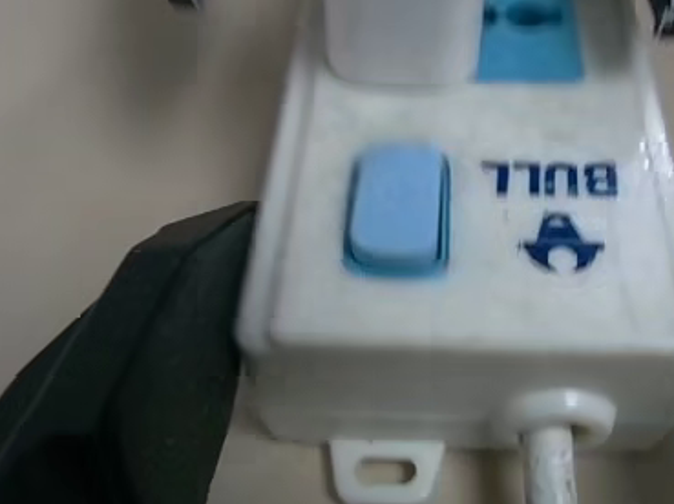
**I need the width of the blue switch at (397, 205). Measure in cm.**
1.2

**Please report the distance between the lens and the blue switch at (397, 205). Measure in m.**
0.089

